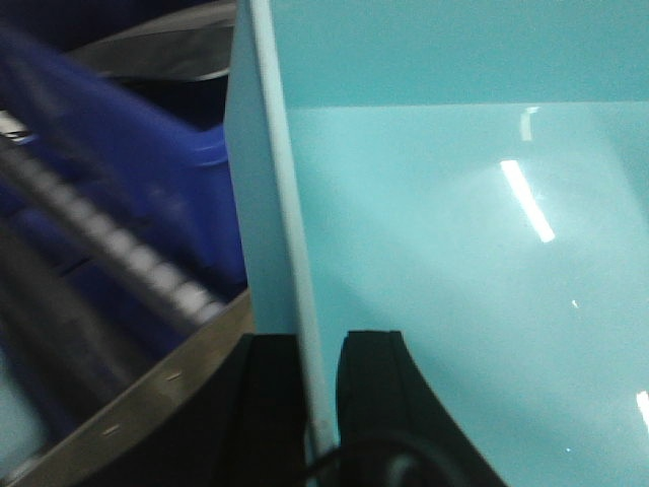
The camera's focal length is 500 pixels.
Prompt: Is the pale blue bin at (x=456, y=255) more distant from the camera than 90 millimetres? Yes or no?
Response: yes

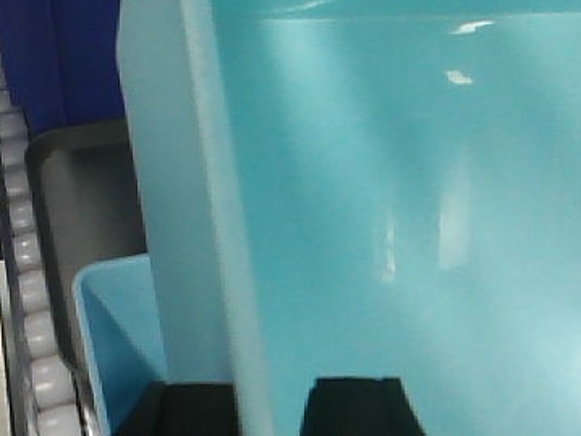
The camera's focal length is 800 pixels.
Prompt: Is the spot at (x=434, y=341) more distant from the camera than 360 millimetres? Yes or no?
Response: no

